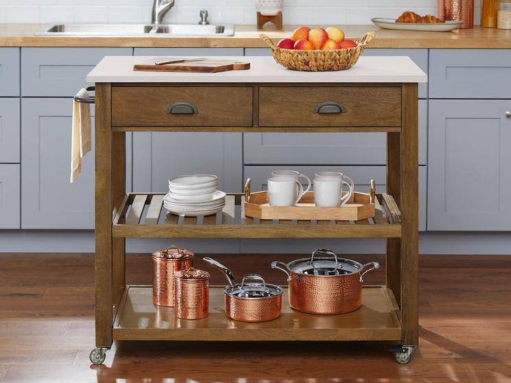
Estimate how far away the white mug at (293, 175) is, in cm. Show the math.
Edge pixels: (272, 171), (309, 190)
True span ≈ 13.9 cm
Span in the image = √((309 − 272)² + (190 − 171)²) = 42 px
Focal length ≈ 1390 px
Depth = focal length × true span ÷ span in the image = 1390 × 13.9 ÷ 42 = 460.0 cm
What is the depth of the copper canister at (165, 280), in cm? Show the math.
Edge pixels: (171, 246), (171, 307)
True span ≈ 20.8 cm
Span in the image = 307 − 246 = 61 px
Depth = focal length × true span ÷ span in the image = 1390 × 20.8 ÷ 61 = 474.0 cm
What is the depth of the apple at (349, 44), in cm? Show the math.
Edge pixels: (339, 45), (356, 43)
True span ≈ 5.2 cm
Span in the image = √((356 − 339)² + (45 − 43)²) = 17 px
Depth = focal length × true span ÷ span in the image = 1390 × 5.2 ÷ 17 = 425.2 cm
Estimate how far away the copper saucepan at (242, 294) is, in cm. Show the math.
Edge pixels: (202, 259), (282, 288)
True span ≈ 27.6 cm
Span in the image = √((282 − 202)² + (288 − 259)²) = 85 px
Depth = focal length × true span ÷ span in the image = 1390 × 27.6 ÷ 85 = 451.3 cm
